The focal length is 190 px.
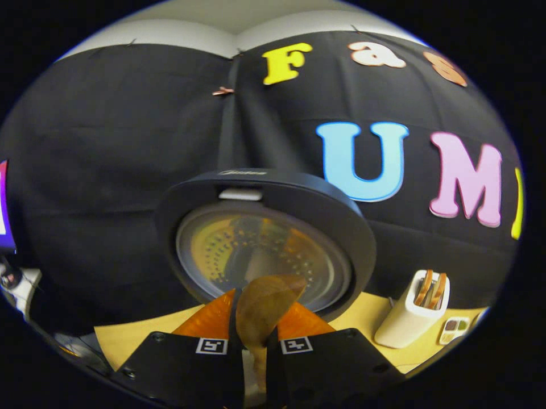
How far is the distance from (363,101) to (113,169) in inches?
43.94

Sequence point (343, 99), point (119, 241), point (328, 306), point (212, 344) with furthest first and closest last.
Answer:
point (119, 241) > point (343, 99) > point (328, 306) > point (212, 344)

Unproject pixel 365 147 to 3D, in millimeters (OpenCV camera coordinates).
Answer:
(323, -218, 537)

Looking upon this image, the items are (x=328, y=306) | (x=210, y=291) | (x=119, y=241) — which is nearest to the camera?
(x=328, y=306)

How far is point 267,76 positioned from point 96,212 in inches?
44.94

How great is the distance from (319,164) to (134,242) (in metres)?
1.006

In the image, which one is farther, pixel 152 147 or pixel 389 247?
pixel 152 147

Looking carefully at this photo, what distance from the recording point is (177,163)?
79.6 centimetres

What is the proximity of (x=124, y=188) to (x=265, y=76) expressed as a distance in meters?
0.949

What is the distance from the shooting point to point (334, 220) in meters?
0.111

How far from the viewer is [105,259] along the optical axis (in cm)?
62.6

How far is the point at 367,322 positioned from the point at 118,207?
114.2 cm

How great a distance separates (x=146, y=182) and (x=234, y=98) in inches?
27.08

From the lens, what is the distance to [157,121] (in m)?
0.689

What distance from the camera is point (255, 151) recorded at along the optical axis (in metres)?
0.733

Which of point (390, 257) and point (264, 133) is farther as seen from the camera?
point (264, 133)

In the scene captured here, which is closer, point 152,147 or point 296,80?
point 296,80

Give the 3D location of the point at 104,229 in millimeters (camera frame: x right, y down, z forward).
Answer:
(-852, 143, 623)

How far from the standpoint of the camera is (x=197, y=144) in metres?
0.796

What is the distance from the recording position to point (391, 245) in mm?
538

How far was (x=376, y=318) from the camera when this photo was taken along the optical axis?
0.360 meters

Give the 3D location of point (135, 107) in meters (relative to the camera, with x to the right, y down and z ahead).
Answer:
(-0.656, -0.566, 0.574)

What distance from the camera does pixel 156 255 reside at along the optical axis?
2.775 ft
